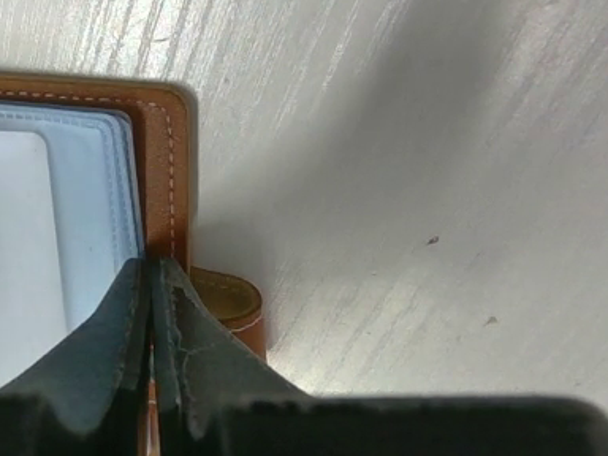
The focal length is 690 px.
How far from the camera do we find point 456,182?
134 mm

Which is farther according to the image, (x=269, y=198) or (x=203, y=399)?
(x=269, y=198)

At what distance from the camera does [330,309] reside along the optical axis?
150mm

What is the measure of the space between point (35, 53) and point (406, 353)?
0.328ft

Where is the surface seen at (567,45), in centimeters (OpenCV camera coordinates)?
(4.2, -3.0, 12.0)

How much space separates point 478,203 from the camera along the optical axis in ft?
0.443

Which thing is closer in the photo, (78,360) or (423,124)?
(78,360)

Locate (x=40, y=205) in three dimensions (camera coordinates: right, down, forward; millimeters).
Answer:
(-57, -5, 140)

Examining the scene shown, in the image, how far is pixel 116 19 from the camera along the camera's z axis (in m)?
0.127

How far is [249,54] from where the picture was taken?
12.7 cm

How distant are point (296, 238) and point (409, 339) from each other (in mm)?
32

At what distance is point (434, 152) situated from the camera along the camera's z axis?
0.131 meters

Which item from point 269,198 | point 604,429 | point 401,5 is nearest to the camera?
point 604,429

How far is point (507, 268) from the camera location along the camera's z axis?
0.140m

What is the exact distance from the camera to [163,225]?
14.3 cm

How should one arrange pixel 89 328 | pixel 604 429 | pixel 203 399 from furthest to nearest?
pixel 89 328 > pixel 203 399 > pixel 604 429

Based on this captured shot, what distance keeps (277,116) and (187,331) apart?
0.052 m

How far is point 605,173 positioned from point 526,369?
4.4cm

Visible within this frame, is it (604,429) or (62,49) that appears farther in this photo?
(62,49)

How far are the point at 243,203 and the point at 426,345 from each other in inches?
1.89

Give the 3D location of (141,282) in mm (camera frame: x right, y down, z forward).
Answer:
(-30, 10, 122)

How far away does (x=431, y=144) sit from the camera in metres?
0.131

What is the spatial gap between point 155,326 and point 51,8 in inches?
2.74
